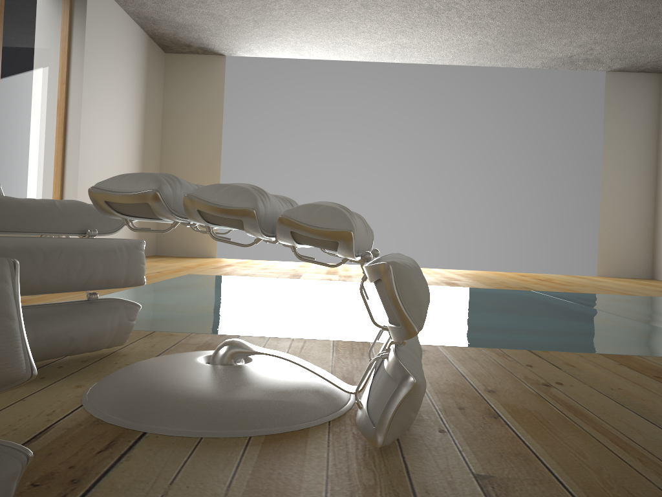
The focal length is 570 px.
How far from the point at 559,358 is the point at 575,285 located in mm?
3597

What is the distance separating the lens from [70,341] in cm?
134

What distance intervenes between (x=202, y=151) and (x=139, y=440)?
20.6ft

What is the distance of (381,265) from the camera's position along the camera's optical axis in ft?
2.90

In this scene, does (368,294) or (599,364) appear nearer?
(599,364)

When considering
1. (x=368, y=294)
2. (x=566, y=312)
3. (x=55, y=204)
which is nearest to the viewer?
(x=55, y=204)

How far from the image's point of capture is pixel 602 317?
2794 mm

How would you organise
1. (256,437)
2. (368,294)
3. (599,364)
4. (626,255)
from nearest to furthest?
(256,437), (599,364), (368,294), (626,255)

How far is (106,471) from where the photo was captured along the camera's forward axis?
0.78 m

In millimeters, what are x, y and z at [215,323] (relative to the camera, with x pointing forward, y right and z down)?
(2058, -414, 332)

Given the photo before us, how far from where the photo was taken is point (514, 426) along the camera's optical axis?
1.06m

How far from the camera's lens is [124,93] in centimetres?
574

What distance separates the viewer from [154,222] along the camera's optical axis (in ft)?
22.4

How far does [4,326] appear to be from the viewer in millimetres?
501

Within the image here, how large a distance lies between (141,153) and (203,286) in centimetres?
339

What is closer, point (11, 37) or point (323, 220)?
point (323, 220)

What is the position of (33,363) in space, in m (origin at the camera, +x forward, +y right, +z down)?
(0.53, -0.28, 0.12)

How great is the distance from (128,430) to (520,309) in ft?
8.00

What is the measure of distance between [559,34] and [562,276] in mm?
2589

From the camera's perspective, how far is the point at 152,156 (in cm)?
665

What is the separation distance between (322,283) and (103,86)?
9.59ft

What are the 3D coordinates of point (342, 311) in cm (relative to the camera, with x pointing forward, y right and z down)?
(256, 5, 36)

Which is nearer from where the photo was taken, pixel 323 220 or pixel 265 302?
pixel 323 220
